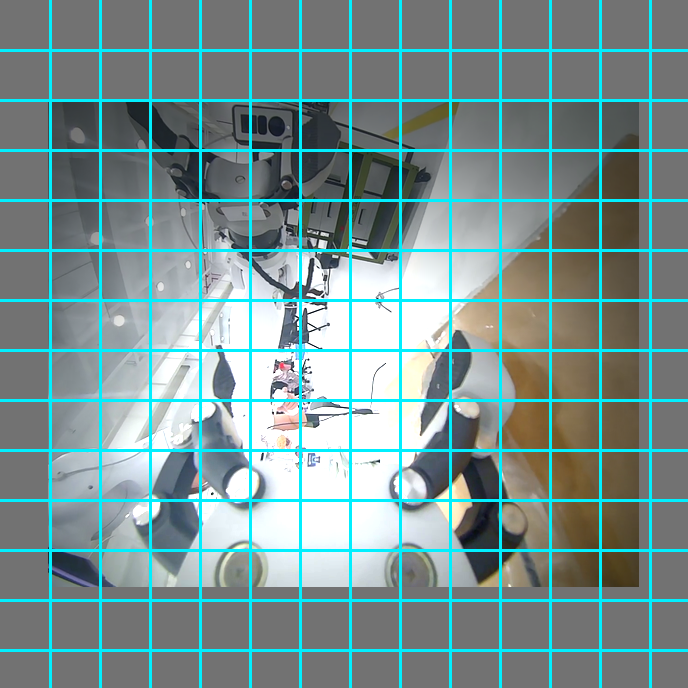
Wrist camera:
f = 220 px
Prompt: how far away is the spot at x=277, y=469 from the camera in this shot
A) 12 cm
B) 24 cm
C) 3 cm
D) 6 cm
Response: D

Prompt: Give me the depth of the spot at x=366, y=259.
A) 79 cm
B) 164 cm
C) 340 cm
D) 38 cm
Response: B

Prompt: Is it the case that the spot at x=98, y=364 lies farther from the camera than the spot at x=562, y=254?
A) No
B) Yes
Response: B

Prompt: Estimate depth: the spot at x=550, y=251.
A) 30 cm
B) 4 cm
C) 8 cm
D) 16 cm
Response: C

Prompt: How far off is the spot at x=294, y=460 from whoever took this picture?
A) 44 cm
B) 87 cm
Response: B

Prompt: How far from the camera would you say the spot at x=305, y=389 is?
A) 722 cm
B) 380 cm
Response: B

